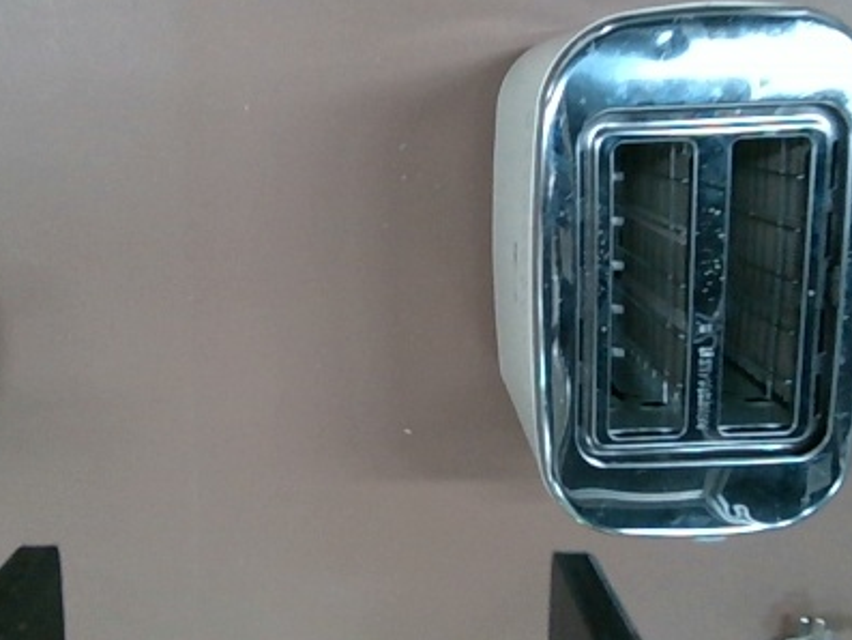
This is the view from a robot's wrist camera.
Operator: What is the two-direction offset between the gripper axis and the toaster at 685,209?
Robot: Right: 16.2 centimetres and up: 6.0 centimetres
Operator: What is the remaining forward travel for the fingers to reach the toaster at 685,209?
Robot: 23.3 centimetres
